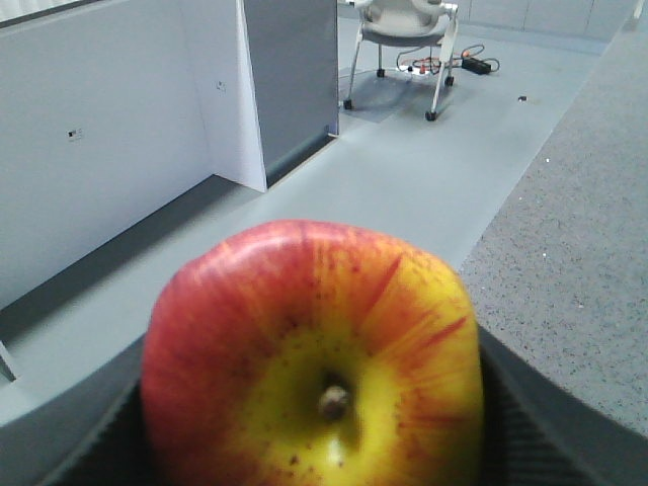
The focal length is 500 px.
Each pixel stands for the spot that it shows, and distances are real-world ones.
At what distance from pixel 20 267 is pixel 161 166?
653 millimetres

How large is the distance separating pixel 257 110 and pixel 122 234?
74.7 centimetres

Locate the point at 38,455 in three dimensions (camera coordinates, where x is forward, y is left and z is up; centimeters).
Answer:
(6.5, 3.6, -2.9)

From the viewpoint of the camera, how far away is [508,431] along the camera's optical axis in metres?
0.080

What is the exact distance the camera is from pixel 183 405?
0.084 meters

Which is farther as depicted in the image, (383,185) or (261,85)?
(383,185)

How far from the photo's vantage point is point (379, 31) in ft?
8.561

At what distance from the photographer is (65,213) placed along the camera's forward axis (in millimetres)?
1819

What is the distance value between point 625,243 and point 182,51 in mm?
1833

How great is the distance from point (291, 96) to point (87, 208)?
94.3 cm

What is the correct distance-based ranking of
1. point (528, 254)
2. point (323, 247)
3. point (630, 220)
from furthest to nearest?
1. point (630, 220)
2. point (528, 254)
3. point (323, 247)

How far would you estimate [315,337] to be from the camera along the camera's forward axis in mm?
89

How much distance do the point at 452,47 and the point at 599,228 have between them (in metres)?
2.165

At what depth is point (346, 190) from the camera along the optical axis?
2221 mm

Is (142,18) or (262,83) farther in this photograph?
(262,83)

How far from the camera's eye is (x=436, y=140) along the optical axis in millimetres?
2560

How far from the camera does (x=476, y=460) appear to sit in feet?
0.288

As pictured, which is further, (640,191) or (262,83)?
(262,83)

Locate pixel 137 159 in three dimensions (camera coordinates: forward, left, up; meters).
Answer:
(2.002, 0.736, 0.270)

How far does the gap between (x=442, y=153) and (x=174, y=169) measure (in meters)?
1.268

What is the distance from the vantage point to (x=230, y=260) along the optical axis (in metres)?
0.090

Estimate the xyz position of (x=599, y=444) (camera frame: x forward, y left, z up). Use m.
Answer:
(0.068, -0.037, -0.029)

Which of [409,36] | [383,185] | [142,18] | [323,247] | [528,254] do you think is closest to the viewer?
[323,247]
